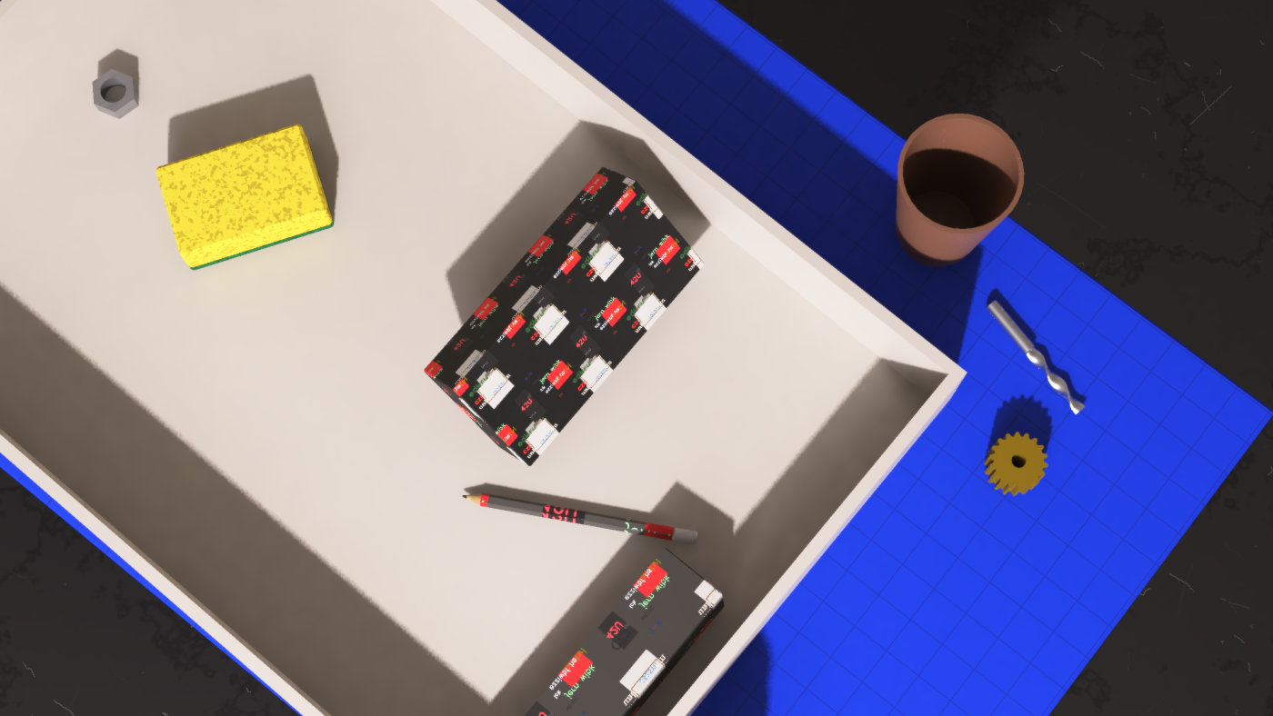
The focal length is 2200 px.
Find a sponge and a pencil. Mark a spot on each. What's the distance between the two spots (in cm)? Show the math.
Sponge: pixel (244, 197), depth ≈ 136.4 cm
Pencil: pixel (584, 518), depth ≈ 134.3 cm
Gap in the image plane ≈ 28.9 cm
Depth gap = 136.4 - 134.3 = 2.1 cm
Straight-line distance = √(gap in the image plane² + depth gap²) = √(28.9² + 2.1²) = 29.0 cm
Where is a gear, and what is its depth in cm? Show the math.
Pixel: (1021, 455)
Opposite edges: (995, 443), (1036, 484)
Apparent span = √((1036 - 995)² + (484 - 443)²) = 58 px
Actual span ≈ 3.4 cm
Distance = focal length · actual span / apparent span = 2200 · 3.4 / 58 = 129.0 cm
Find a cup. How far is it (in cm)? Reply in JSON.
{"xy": [955, 187], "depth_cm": 138.6}
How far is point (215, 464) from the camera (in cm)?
135.9
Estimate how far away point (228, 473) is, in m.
1.36
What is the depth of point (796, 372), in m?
1.37
